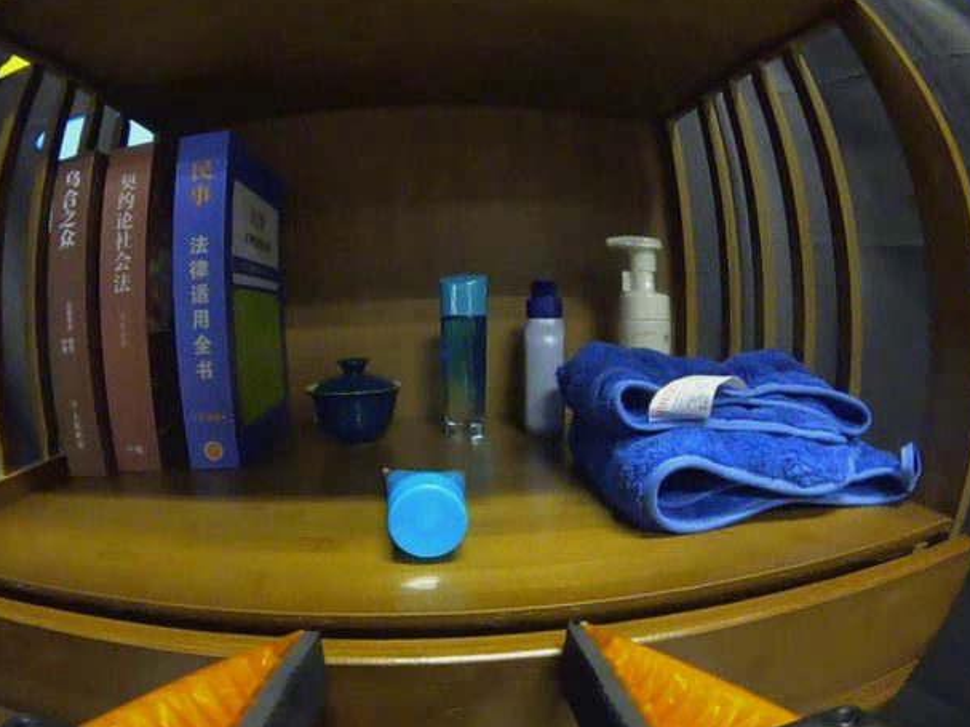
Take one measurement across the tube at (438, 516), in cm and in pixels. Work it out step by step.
Real size ≈ 3.2 cm
Endpoints: (387, 516), (467, 516)
Size in the image = 467 - 387 = 80 px
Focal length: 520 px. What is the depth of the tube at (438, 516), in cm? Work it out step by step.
Depth = focal length * real size / size in the image = 520 * 3.2 / 80 = 20.8 cm
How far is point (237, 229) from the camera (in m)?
0.338
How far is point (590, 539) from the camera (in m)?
0.218
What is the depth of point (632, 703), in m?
0.095
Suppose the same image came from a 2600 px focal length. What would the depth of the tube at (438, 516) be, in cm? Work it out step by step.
Depth = focal length * real size / size in the image = 2600 * 3.2 / 80 = 104.0 cm
